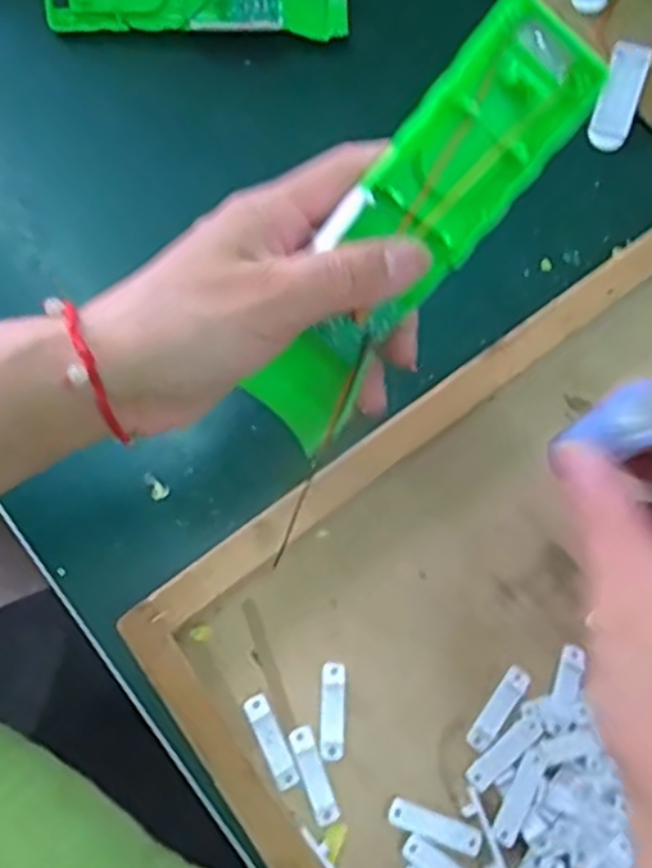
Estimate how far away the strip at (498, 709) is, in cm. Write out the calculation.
Opposite edges: (524, 671), (472, 749)
Physical size: about 4.0 cm
Apparent size = sqrt((524 - 472)^2 + (749 - 671)^2) = 94 px
Focal length: about 800 px
Distance from the camera = focal length * physical size / apparent size = 800 * 4.0 / 94 = 34.0 cm
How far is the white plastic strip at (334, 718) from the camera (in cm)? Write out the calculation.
Opposite edges: (334, 662), (331, 763)
Physical size: about 4.2 cm
Apparent size = sqrt((334 - 331)^2 + (763 - 662)^2) = 101 px
Distance from the camera = focal length * physical size / apparent size = 800 * 4.2 / 101 = 33.3 cm
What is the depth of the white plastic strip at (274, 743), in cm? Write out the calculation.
Opposite edges: (252, 696), (291, 788)
Physical size: about 4.1 cm
Apparent size = sqrt((291 - 252)^2 + (788 - 696)^2) = 100 px
Distance from the camera = focal length * physical size / apparent size = 800 * 4.1 / 100 = 32.8 cm
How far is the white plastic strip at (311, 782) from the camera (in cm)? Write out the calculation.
Opposite edges: (296, 728), (330, 825)
Physical size: about 4.2 cm
Apparent size = sqrt((330 - 296)^2 + (825 - 728)^2) = 103 px
Distance from the camera = focal length * physical size / apparent size = 800 * 4.2 / 103 = 32.6 cm
